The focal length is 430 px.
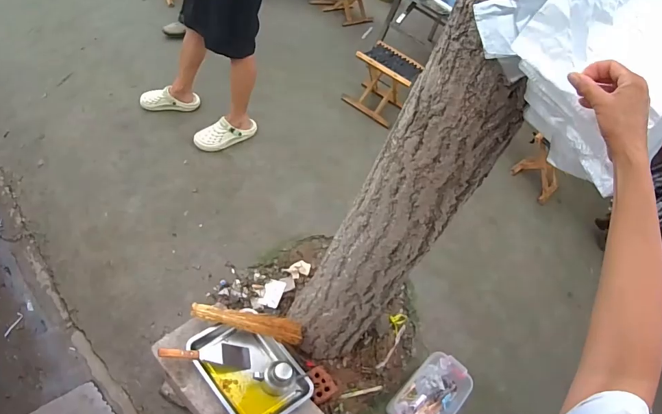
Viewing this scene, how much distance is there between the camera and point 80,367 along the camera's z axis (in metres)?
1.249

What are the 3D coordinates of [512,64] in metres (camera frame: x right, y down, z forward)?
(0.283, -0.215, 0.585)

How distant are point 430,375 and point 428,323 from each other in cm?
29.4

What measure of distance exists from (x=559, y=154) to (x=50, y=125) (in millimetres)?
2215

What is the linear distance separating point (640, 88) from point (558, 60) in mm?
131

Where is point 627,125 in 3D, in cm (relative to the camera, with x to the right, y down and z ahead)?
(31.3, -8.1, 35.8)

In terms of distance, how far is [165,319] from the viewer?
1.406 m

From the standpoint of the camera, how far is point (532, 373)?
59.12 inches

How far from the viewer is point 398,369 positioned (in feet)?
4.810

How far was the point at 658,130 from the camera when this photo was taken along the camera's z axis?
1.295 feet

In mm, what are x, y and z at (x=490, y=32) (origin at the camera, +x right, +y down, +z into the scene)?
(223, -235, 517)

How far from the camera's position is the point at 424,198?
82.3 centimetres

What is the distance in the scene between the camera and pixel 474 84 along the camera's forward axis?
0.624 metres

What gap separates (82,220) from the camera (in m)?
1.610

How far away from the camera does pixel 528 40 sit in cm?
45.4
